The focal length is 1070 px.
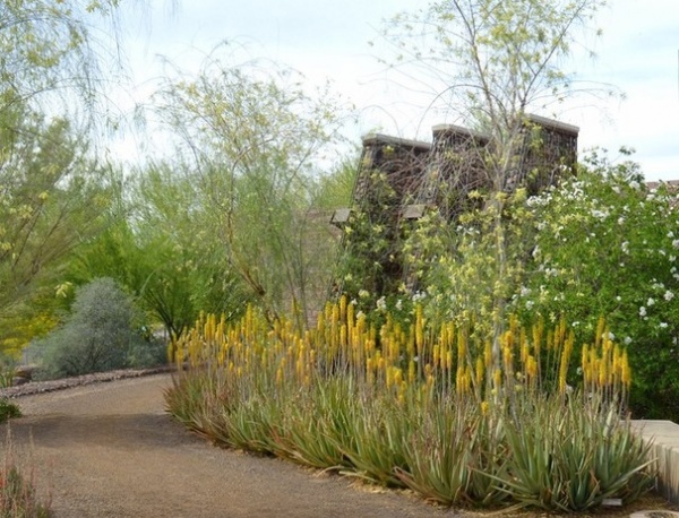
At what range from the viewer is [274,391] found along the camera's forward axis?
10.4 m

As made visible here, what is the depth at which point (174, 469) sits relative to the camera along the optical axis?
9.27 meters

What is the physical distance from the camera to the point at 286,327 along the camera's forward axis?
10586 mm

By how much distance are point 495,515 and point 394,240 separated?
309 inches

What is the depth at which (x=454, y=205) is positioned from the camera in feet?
44.1

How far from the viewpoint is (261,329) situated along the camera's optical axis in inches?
491

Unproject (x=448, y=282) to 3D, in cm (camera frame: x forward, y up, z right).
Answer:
(1221, -26, 124)

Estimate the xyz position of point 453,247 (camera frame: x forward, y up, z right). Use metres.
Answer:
(12.18, 0.14, 1.29)

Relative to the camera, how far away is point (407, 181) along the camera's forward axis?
14.8 meters

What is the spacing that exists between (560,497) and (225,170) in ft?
27.7

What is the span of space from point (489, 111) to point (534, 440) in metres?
4.62

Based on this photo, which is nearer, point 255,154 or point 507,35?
point 507,35

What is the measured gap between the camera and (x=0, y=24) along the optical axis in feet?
32.9

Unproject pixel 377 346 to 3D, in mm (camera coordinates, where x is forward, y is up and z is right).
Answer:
(14977, -1226, 530)

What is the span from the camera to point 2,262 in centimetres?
1259

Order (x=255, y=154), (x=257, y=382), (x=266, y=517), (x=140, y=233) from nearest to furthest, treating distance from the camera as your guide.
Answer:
(x=266, y=517)
(x=257, y=382)
(x=255, y=154)
(x=140, y=233)

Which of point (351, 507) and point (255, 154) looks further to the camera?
point (255, 154)

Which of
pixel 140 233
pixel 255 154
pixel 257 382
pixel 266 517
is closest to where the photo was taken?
pixel 266 517

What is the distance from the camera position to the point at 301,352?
9578 millimetres

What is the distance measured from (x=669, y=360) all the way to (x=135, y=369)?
32.2 feet

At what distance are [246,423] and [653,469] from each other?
153 inches

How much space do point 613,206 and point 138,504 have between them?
6901 millimetres

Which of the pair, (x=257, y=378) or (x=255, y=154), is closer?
(x=257, y=378)
